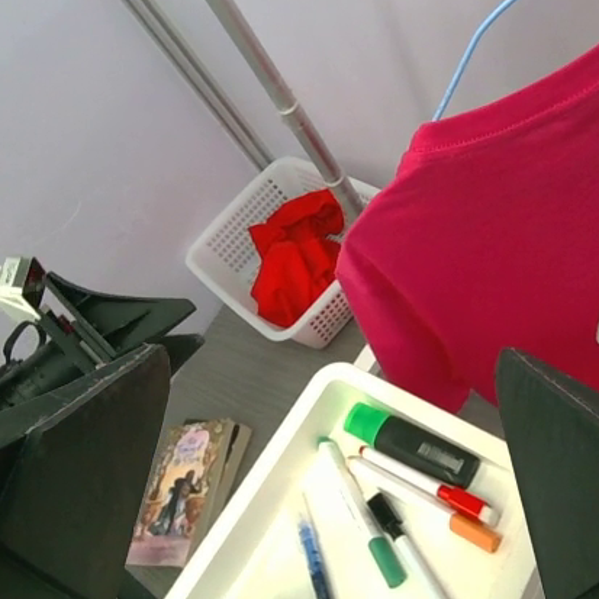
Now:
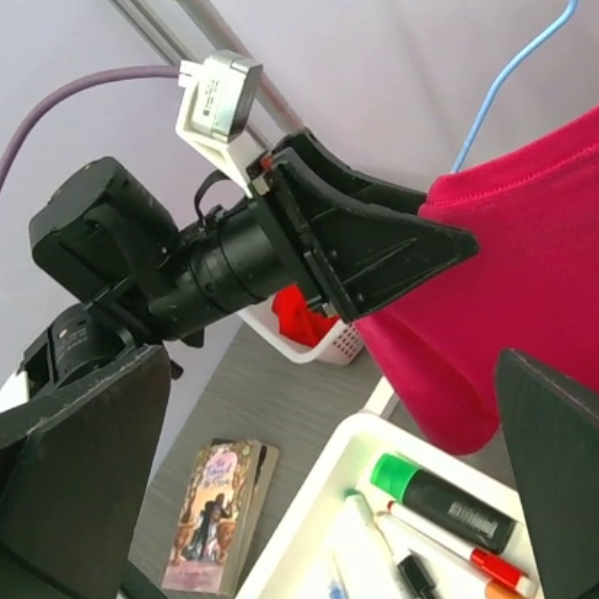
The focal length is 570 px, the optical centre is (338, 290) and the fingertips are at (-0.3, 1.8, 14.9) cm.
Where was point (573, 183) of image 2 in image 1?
[544, 138]
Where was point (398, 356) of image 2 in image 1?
[375, 306]
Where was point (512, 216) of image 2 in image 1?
[487, 169]
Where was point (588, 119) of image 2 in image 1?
[558, 76]
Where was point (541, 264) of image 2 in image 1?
[513, 221]
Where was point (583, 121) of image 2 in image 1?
[554, 77]
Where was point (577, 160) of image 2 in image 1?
[549, 115]
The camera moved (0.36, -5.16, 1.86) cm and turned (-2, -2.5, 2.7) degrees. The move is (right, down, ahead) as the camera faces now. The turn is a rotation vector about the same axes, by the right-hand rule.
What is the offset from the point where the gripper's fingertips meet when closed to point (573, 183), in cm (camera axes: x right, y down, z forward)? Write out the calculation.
Same point in image 1: (544, 138)
Lens distortion: small
Corrected for the turn = (544, 138) rotated by (2, 2.5, -2.7) degrees = (567, 103)
Parallax in y = 103 - 183 = -80 px
Pixels from centre = 103 - 290 = -187 px
Depth = (focal length × move down - pixels from centre × move ahead) / parallax = (570 × (-5.16) - (-187) × 1.86) / (-80) = (-2941.2 - (-347.82)) / (-80) = -2593.38 / (-80) = 32.4 cm
Right of the camera ≈ 13.5 cm
Down from the camera ≈ -6.2 cm
Offset = (right, down, depth) - fingertips = (13.5, -6.2, 32.4) - (-0.3, 1.8, 14.9) = (13.8, -8.0, 17.5) cm
Would closing now pinch that exact spot? no
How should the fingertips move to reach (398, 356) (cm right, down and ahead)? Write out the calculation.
Same point in image 1: (375, 306)
Lens distortion: small
Corrected for the turn = (375, 306) rotated by (2, 2.5, -2.7) degrees = (400, 284)
Parallax in y = 284 - 356 = -72 px
Pixels from centre = 284 - 290 = -6 px
Depth = (focal length × move down - pixels from centre × move ahead) / parallax = (570 × (-5.16) - (-6) × 1.86) / (-72) = (-2941.2 - (-11.16)) / (-72) = -2930.04 / (-72) = 40.7 cm
Right of the camera = (x - centre x) × depth / focal length = (398 - 338) × 40.7 / 570 = 4.3 cm
Down from the camera = (y - centre y) × depth / focal length = (356 - 290) × 40.7 / 570 = 4.7 cm
Offset = (right, down, depth) - fingertips = (4.3, 4.7, 40.7) - (-0.3, 1.8, 14.9) = (4.6, 2.9, 25.8) cm
Would closing now pinch that exact spot? no
